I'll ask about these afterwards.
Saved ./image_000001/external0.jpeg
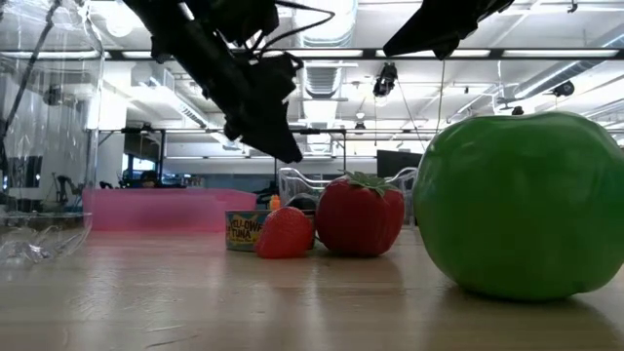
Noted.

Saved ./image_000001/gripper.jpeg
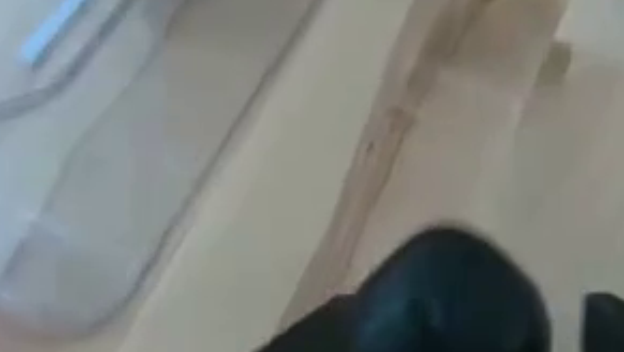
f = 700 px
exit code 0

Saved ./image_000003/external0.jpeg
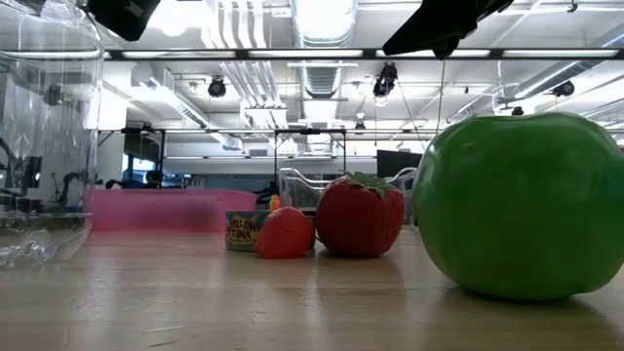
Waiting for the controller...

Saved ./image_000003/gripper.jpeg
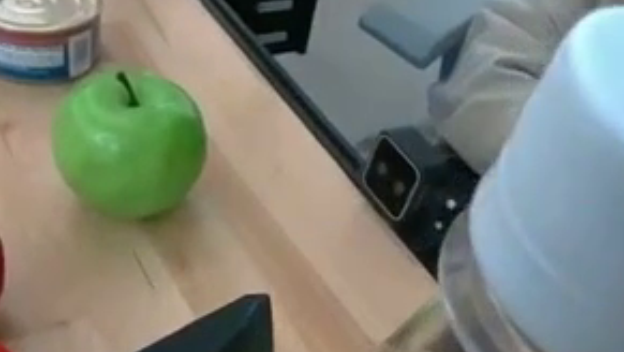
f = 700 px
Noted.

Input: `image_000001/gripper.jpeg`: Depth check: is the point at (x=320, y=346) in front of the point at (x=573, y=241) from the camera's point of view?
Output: yes
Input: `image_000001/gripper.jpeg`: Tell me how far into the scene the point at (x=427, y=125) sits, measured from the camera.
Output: 23.9 centimetres
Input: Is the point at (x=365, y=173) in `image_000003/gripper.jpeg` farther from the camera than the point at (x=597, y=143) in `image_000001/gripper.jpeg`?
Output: yes
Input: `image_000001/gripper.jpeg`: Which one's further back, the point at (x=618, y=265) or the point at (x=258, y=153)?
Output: the point at (x=258, y=153)
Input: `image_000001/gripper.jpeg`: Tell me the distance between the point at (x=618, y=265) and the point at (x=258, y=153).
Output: 12.6 centimetres
